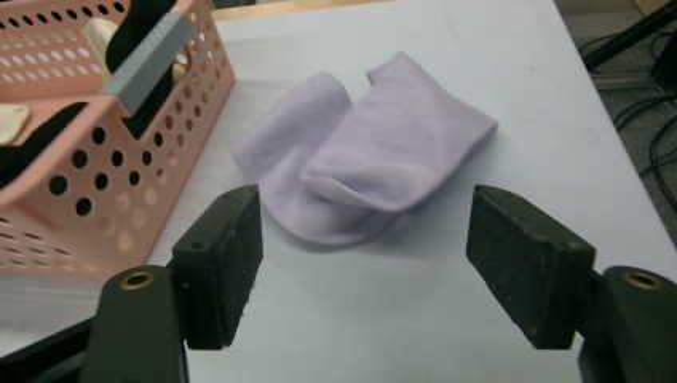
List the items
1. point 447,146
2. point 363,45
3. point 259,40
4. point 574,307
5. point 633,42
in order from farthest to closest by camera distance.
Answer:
point 633,42, point 259,40, point 363,45, point 447,146, point 574,307

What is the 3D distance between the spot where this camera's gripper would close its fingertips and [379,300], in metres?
0.065

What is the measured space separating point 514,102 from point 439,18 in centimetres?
13.0

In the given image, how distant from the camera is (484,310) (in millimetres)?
148

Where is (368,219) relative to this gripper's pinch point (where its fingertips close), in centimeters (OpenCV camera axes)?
(0.7, 0.9, 7.5)

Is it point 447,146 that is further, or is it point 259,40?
point 259,40

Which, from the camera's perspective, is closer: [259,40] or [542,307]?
[542,307]

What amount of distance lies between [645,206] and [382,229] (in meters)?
0.124

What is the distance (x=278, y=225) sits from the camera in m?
0.199

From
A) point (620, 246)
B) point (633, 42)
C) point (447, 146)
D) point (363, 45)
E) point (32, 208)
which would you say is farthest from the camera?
point (633, 42)

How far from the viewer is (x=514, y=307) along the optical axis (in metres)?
0.078

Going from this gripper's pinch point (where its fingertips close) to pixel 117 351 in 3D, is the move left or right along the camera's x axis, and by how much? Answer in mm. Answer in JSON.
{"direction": "left", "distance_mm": 41}

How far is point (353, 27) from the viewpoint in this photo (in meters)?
0.324

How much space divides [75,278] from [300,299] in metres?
0.136

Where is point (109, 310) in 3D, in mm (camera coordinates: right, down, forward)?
(-39, 20, 58)

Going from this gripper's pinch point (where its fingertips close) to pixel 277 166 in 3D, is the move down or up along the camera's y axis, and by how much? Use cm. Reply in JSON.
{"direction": "up", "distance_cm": 2.2}

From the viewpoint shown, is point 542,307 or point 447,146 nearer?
point 542,307

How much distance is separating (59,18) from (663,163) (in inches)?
50.05

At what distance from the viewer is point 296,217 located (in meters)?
0.199

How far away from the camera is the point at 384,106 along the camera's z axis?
0.217m

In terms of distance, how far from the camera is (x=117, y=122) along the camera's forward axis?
16.8cm

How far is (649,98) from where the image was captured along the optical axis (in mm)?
1063

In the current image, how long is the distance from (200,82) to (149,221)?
0.106 metres

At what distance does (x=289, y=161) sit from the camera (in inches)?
8.61

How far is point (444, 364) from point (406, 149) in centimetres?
10.8

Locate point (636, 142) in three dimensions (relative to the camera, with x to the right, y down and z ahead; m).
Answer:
(0.849, -0.138, 0.980)

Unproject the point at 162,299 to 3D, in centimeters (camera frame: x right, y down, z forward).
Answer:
(-3.1, 1.9, 6.0)
